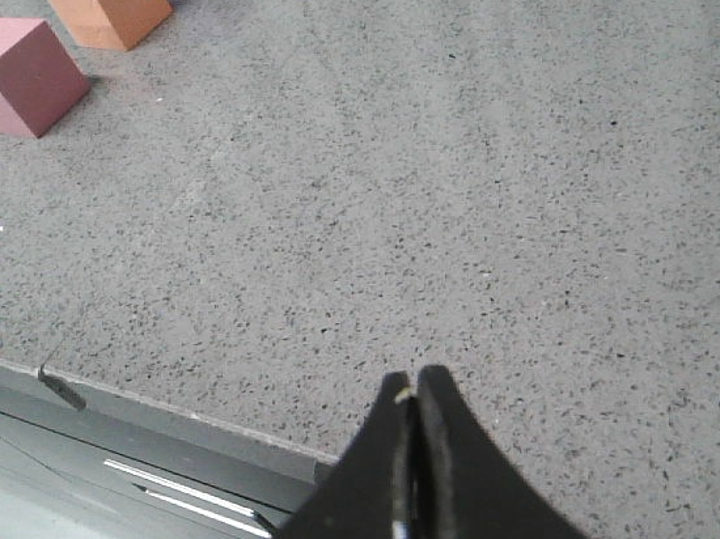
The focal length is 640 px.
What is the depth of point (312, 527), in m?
0.068
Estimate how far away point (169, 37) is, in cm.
53.0
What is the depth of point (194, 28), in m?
0.532
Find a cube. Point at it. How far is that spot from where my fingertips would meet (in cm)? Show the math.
Where the fingertips would meet: at (429, 419), depth ≈ 11.7 cm
Cube: at (41, 80), depth ≈ 46.0 cm
Ahead = object depth − fingertip depth = 46.0 − 11.7 = 34.3 cm
Right of the fingertips ≈ -26.6 cm
Down from the fingertips ≈ -14.7 cm
Straight-line distance = √(ahead² + right² + down²) = √(34.3² + (-26.6)² + (-14.7)²) = 45.8 cm
